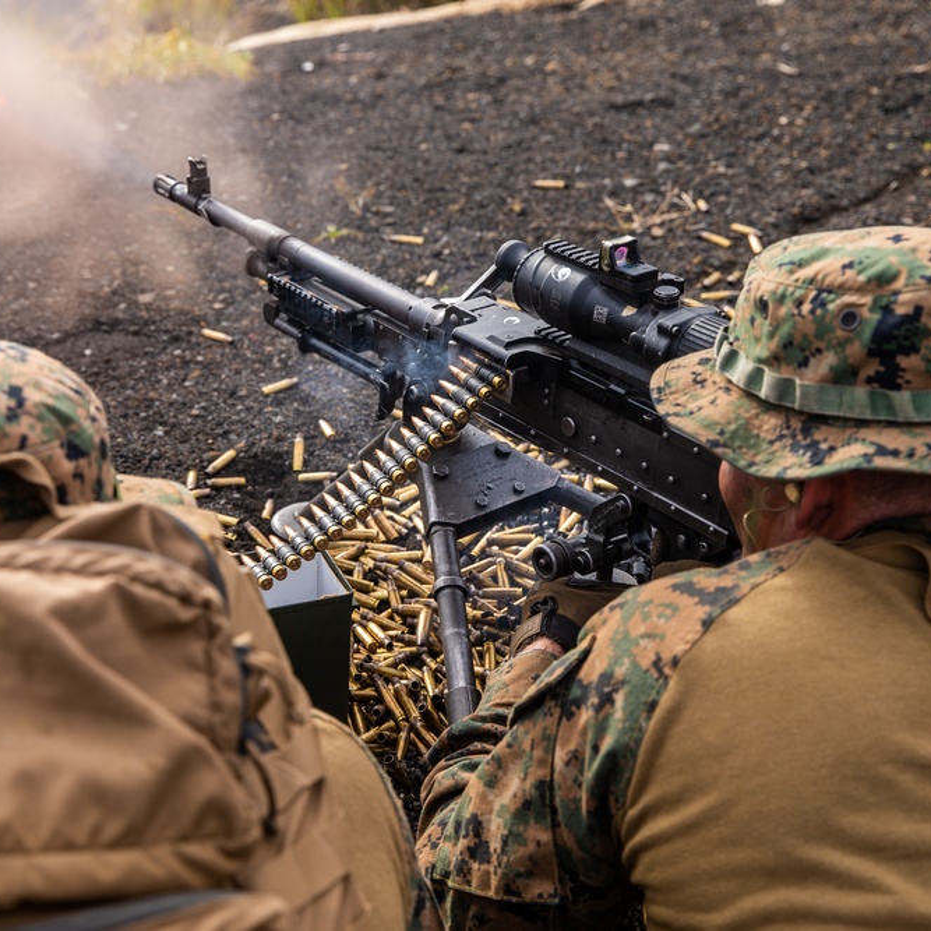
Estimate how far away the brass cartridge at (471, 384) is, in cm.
442.2
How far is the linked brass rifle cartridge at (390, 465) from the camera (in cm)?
475.4
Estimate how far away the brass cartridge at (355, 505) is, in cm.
477.5
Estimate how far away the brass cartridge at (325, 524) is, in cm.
471.5
